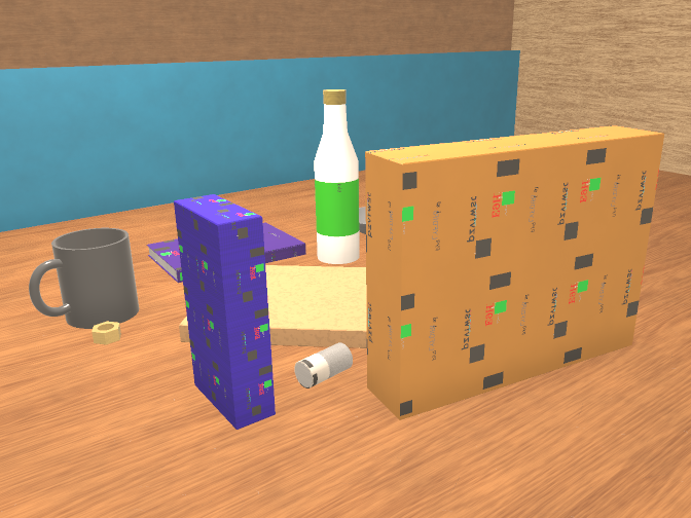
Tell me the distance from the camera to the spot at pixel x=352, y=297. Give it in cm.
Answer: The depth is 71.1 cm.
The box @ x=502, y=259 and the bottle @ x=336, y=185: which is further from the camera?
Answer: My answer is the bottle.
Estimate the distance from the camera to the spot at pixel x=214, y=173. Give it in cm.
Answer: 123.6 cm.
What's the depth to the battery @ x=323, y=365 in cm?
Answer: It's roughly 56.8 cm from the lens.
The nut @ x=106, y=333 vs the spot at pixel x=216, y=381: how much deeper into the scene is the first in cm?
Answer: The gap is 12.9 cm.
